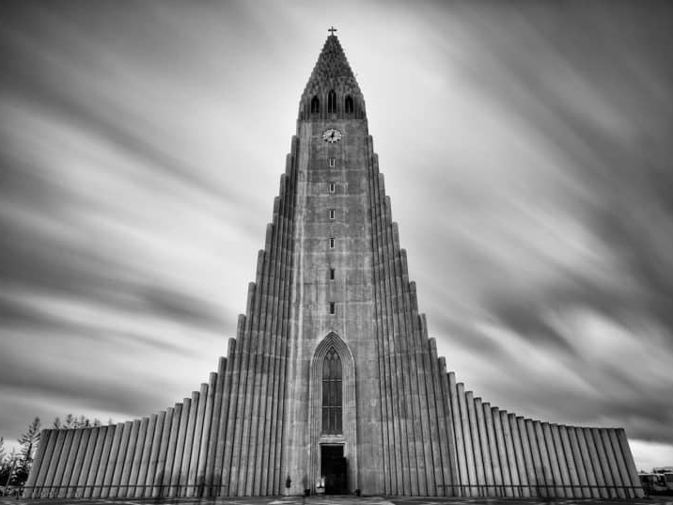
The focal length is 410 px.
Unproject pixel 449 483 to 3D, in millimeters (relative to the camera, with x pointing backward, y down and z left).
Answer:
(-25400, 14149, -6932)

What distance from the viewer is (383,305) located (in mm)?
31145

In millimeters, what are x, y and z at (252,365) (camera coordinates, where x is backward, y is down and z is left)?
(-28541, 7758, 5789)

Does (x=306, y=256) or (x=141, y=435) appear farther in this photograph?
(x=306, y=256)

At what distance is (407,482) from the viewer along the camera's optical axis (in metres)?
25.8

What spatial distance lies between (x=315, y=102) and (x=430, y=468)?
1330 inches

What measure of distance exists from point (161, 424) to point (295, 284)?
43.9 ft

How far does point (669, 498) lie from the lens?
27.5m

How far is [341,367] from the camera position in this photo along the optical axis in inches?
1188

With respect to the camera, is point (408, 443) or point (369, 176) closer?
point (408, 443)

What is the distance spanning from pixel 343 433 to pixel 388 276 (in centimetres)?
1164

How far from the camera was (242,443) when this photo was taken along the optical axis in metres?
26.4

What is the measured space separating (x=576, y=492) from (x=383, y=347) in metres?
14.9

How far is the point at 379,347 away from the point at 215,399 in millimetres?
11760

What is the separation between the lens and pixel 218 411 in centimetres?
2721

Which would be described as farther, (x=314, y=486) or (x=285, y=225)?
(x=285, y=225)

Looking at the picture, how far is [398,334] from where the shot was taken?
97.7 ft

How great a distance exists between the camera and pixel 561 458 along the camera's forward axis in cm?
2702

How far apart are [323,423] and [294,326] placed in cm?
702

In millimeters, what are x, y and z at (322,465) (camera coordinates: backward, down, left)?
(-27595, 14189, 907)

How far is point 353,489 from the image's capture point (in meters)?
26.6
